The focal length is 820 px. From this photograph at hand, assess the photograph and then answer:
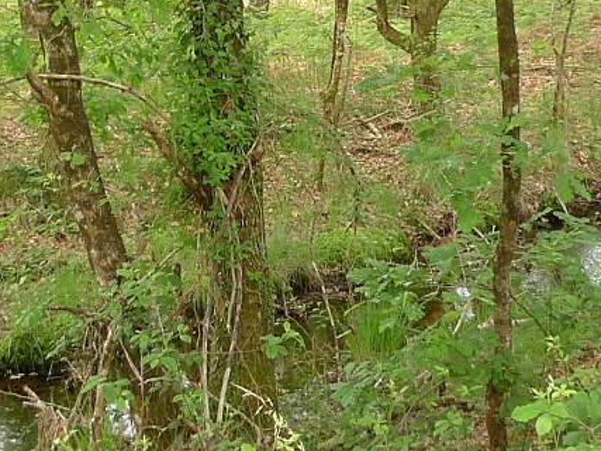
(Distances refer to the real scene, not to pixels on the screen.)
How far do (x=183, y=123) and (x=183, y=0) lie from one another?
2.20ft

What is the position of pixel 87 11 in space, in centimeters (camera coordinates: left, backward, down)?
(118, -453, -118)

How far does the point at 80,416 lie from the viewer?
4.49 metres

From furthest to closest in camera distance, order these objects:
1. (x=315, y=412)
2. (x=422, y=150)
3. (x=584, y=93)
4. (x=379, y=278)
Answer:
(x=584, y=93)
(x=315, y=412)
(x=379, y=278)
(x=422, y=150)

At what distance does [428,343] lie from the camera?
4.15m

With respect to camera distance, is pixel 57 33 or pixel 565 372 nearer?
pixel 565 372

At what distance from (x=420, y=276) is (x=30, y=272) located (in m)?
5.46

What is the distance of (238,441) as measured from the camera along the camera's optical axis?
413 centimetres

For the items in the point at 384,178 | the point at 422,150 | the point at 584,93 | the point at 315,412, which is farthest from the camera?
the point at 584,93

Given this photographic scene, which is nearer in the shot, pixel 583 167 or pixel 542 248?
pixel 542 248

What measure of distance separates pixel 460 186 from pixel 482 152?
176 millimetres

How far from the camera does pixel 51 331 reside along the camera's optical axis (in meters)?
7.79

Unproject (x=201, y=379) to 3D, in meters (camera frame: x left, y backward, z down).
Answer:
(0.51, -4.24, 0.80)

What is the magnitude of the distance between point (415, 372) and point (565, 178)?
1826mm

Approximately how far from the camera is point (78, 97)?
15.9 ft

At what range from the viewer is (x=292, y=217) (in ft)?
29.2

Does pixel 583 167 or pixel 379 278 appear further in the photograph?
pixel 583 167

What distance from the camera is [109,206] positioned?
506 centimetres

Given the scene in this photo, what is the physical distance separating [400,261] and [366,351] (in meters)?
3.16

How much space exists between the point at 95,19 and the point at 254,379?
237 cm

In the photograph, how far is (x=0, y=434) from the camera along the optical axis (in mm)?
6580

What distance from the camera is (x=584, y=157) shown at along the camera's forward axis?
1128cm

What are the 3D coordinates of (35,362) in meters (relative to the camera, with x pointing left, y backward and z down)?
(2.52, -7.73, 1.31)
